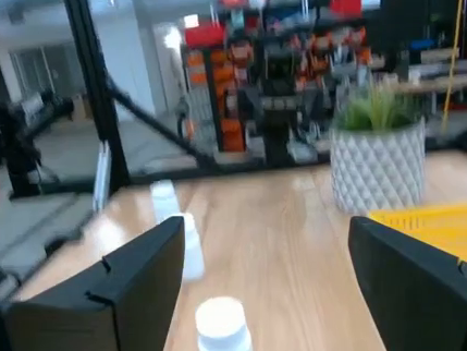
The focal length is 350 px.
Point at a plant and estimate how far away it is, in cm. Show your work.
Position in the image: (378, 111)
Opposite edges: (376, 87), (376, 131)
Apparent size = 131 − 87 = 44 px
True size ≈ 6.0 cm
Distance = focal length × true size ÷ apparent size = 350 × 6.0 ÷ 44 = 47.7 cm
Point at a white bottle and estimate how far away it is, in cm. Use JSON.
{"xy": [225, 348], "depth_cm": 22.4}
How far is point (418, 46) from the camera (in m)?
3.574
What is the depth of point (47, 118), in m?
0.886
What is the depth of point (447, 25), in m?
3.914
